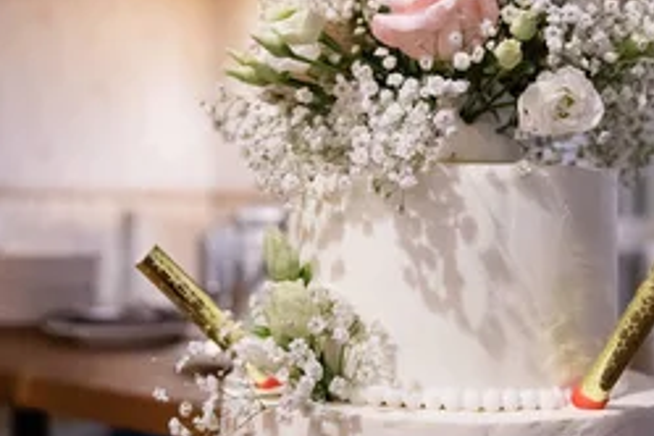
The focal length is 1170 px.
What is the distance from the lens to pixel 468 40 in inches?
38.3

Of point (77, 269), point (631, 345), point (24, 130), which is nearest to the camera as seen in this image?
point (631, 345)

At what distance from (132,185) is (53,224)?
2.00ft

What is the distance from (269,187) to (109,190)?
14.5ft

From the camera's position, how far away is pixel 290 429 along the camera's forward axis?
38.3 inches

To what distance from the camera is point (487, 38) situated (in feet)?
3.21

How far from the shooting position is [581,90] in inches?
37.2

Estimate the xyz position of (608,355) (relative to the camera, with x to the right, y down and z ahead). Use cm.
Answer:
(23, 11, 95)

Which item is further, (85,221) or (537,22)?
(85,221)

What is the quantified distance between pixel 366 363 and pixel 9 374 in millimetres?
1058

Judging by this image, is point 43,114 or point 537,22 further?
point 43,114

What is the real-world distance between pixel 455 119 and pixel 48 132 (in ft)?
14.4

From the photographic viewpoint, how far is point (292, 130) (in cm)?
105

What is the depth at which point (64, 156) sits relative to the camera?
525 centimetres

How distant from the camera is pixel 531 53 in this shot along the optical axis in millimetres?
1006

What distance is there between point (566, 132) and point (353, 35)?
20 cm

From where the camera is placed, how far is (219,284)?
7.15ft

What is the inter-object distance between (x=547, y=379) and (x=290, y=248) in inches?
10.0

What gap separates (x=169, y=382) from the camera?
179cm

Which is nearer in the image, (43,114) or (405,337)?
(405,337)

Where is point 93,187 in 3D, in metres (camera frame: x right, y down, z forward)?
(-1.04, -0.13, 5.36)

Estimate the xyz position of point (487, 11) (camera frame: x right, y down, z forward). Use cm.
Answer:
(13, -17, 96)

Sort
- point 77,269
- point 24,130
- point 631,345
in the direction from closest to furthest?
point 631,345 < point 77,269 < point 24,130
